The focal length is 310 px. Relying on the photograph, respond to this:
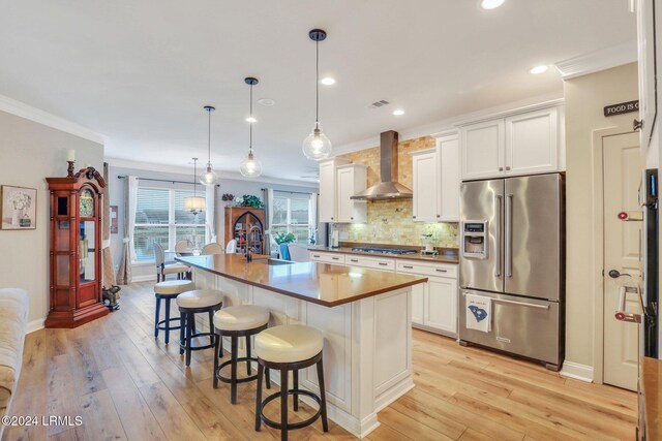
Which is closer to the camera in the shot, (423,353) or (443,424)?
(443,424)

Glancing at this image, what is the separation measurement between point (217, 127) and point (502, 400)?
15.4 ft

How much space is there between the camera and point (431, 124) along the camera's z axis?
4465 millimetres

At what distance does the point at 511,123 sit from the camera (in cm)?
316

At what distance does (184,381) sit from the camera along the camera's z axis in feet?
8.61

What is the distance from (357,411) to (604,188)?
2681mm

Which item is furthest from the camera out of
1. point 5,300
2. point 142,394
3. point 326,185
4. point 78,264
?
point 326,185

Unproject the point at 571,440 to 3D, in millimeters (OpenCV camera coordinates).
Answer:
(1514, 1387, 1928)

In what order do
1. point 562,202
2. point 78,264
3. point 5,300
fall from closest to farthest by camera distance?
1. point 5,300
2. point 562,202
3. point 78,264

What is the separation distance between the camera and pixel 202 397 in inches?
94.3

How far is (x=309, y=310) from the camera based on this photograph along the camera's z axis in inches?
90.5

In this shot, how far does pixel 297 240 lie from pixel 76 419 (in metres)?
8.18

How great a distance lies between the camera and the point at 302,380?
94.1 inches

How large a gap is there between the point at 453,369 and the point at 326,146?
7.80 ft

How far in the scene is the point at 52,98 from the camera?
3529 millimetres

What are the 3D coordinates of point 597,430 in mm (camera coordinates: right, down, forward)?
(1762, 1389, 2025)

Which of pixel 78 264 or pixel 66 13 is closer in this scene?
pixel 66 13

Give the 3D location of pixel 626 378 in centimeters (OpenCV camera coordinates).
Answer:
(240, 129, 249)

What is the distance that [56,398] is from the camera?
7.75ft

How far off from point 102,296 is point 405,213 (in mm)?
4903

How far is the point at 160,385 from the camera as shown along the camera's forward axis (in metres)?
2.56

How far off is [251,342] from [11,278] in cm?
313

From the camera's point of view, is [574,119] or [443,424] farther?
[574,119]
